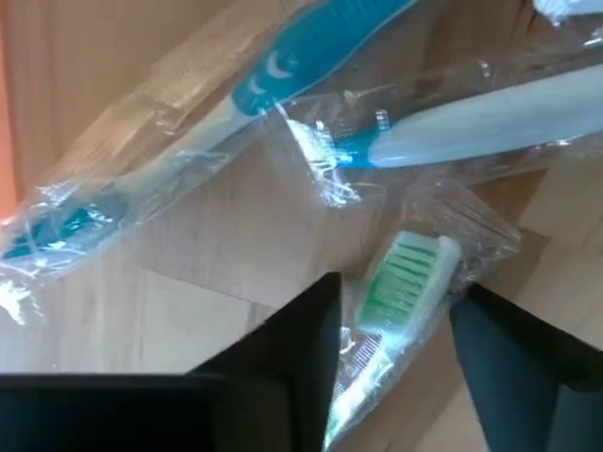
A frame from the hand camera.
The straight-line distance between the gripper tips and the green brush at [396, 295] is 1.4 cm.
